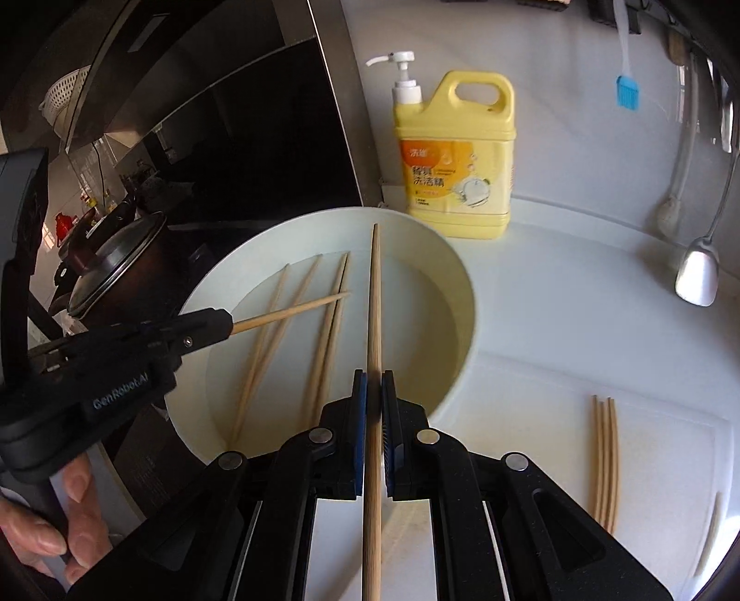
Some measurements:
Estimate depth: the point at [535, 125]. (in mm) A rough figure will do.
About 261 mm

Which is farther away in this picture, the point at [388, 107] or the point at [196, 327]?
The point at [388, 107]

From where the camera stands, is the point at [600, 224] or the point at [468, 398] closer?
The point at [468, 398]

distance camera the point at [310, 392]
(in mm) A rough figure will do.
About 235 mm

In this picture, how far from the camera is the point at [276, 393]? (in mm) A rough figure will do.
About 240 mm

